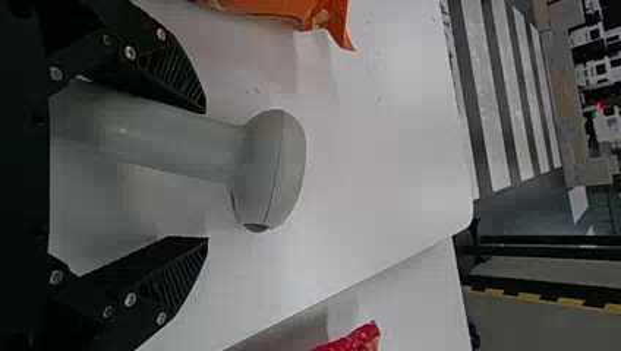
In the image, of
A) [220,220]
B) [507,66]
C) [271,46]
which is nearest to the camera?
[220,220]

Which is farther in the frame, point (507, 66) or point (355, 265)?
point (507, 66)

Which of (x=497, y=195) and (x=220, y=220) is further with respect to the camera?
(x=497, y=195)

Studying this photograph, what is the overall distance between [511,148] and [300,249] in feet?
12.127

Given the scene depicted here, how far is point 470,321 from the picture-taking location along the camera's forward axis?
210.0 cm

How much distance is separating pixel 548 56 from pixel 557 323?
17.310 feet

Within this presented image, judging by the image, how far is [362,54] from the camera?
346 millimetres

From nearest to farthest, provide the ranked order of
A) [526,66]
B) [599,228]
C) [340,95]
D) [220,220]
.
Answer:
[220,220] → [340,95] → [526,66] → [599,228]

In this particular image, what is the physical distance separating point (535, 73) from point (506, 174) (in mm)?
2527

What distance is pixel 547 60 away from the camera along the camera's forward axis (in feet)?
17.457

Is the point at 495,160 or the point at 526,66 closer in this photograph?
the point at 495,160

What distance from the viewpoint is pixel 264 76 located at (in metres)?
0.252

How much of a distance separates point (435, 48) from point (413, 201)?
0.818ft

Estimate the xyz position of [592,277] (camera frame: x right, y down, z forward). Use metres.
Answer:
(1.651, 0.616, 1.882)

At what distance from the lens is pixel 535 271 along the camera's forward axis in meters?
2.053

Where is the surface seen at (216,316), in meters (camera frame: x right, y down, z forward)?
(-0.065, 0.093, 0.206)

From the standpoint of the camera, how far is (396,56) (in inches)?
15.56

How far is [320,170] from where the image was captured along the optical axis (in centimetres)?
28.2

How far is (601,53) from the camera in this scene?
690.0 cm

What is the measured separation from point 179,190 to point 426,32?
42.6 cm

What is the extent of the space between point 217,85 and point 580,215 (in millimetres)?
7482

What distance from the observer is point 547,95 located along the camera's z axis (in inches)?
196.51

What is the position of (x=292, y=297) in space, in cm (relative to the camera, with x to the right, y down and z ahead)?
(-1.8, 9.7, 24.8)
